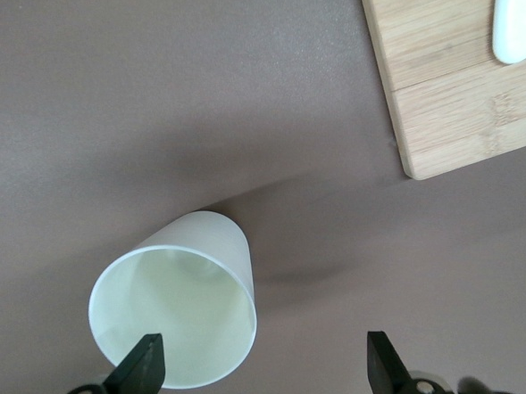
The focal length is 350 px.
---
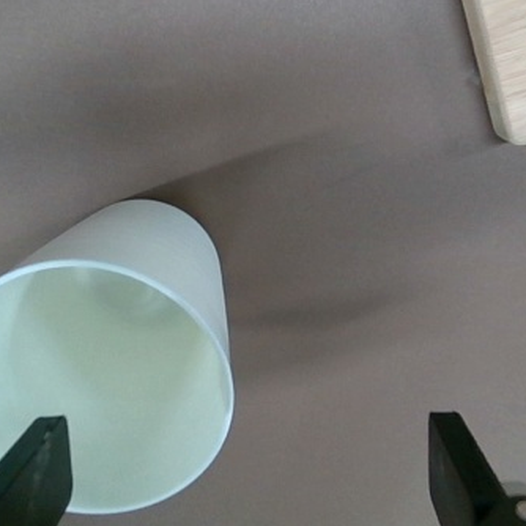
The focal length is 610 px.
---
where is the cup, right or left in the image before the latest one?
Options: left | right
left
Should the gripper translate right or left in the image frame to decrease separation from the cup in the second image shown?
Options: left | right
left
